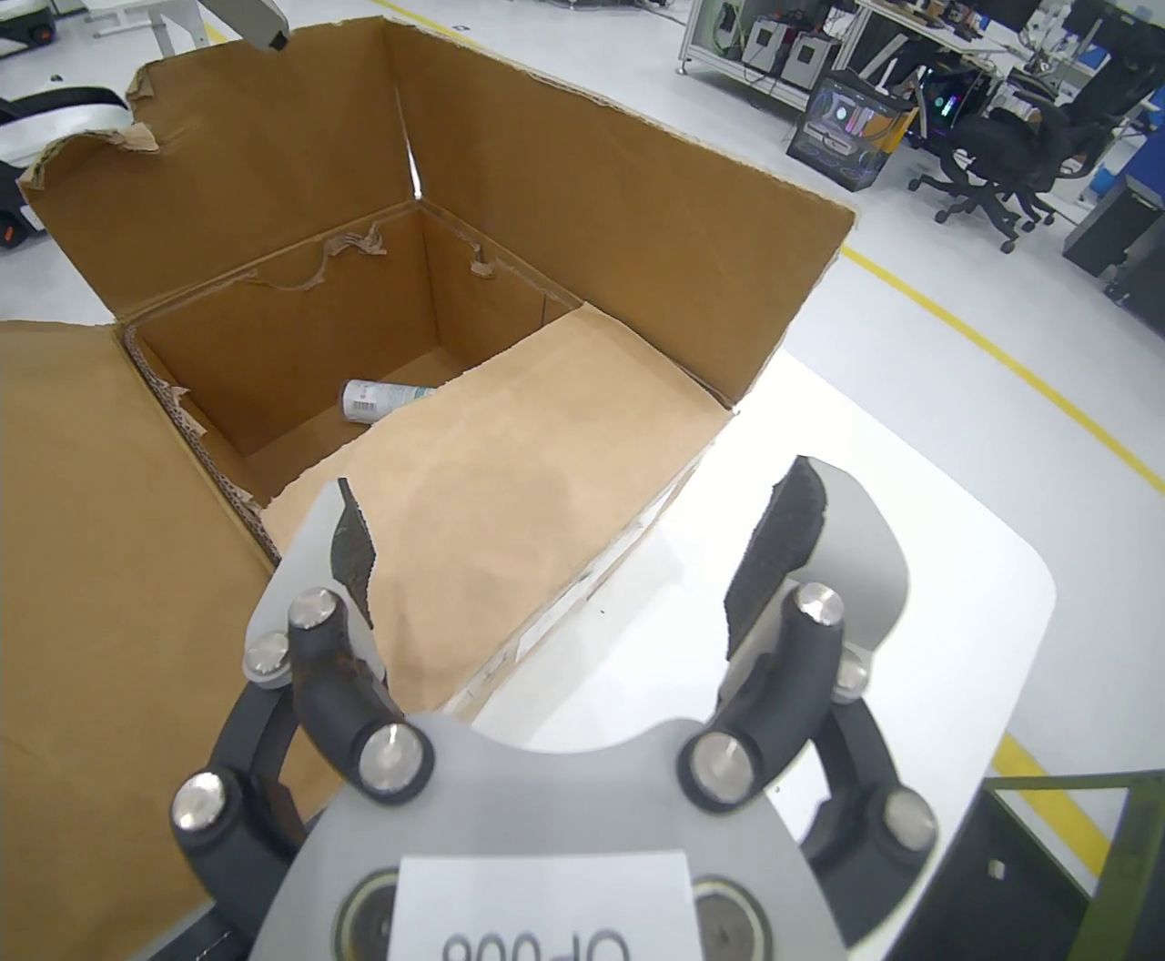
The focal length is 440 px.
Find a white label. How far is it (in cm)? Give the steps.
Pixel: (604, 905)
Opposite edges: (394, 905), (693, 905)
Size in the image = 693 − 394 = 299 px
True size ≈ 3.4 cm
Distance = focal length × true size / size in the image = 440 × 3.4 / 299 = 5.0 cm
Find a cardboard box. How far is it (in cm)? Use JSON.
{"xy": [257, 238], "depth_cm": 27.9}
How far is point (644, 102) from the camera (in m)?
2.538
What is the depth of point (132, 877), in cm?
10.3
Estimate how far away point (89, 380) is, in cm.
20.4
